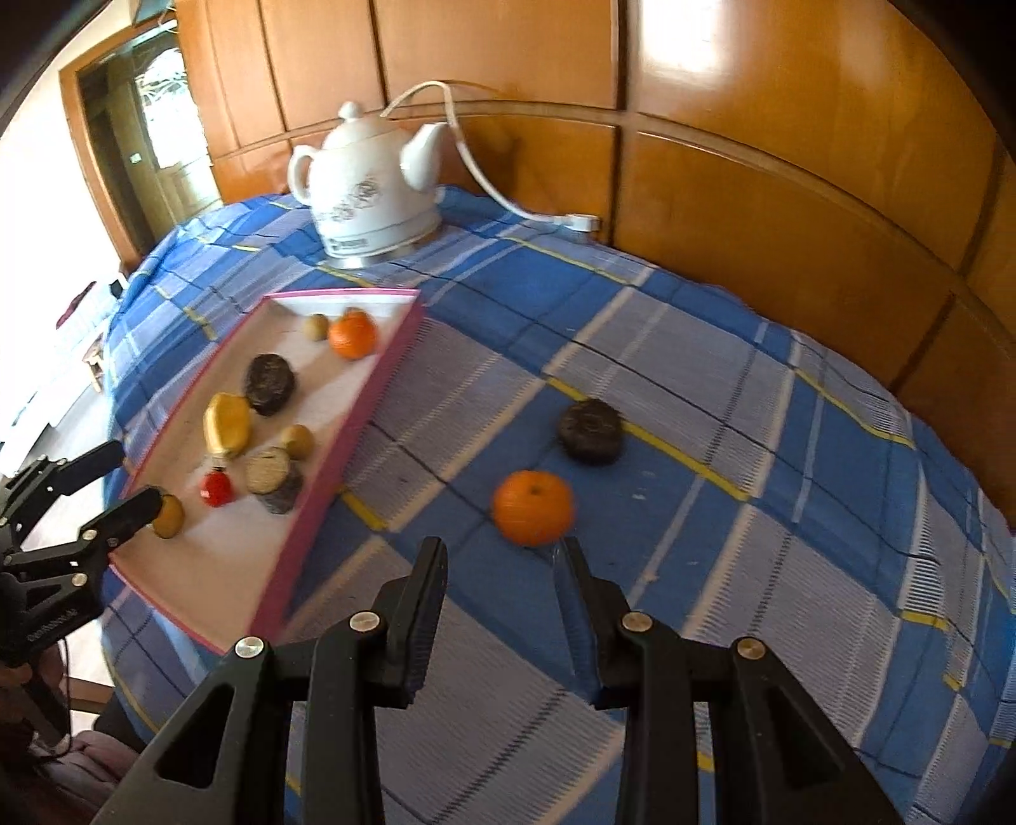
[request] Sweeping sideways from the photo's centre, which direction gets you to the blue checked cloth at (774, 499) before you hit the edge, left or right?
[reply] right
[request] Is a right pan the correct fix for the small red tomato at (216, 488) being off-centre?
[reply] no
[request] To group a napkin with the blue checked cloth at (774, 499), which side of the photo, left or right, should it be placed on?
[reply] right
